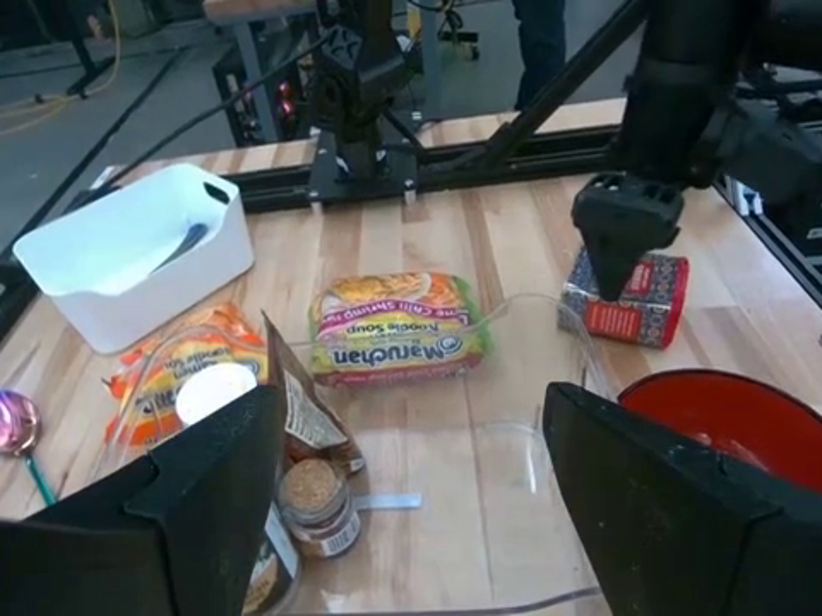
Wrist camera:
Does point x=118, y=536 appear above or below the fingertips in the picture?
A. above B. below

B

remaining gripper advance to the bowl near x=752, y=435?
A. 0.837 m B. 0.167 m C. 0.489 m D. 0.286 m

B

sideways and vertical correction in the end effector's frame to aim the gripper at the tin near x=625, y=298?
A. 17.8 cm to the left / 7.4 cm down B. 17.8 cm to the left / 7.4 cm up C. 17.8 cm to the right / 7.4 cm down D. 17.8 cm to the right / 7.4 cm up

C

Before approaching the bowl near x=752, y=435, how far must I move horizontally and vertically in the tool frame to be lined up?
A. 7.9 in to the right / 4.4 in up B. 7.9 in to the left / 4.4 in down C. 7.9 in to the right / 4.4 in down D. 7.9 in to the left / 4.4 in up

C

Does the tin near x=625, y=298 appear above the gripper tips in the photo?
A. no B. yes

B

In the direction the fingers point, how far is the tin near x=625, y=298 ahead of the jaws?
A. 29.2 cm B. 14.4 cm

A

